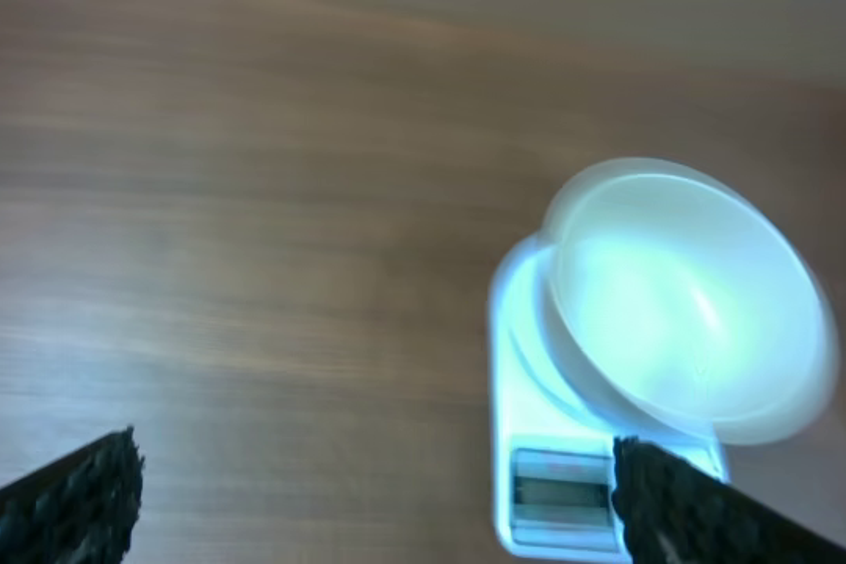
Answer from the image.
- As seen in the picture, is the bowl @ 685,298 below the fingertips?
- nope
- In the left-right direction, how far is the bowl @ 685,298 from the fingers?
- right 20.8 centimetres
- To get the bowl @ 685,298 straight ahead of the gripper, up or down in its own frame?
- down
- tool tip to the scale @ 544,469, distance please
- 25.5 centimetres
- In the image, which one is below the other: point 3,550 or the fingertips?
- point 3,550
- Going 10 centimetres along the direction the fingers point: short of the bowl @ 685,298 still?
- yep
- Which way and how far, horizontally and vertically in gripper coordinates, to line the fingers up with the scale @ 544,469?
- right 9.8 centimetres and down 17.1 centimetres
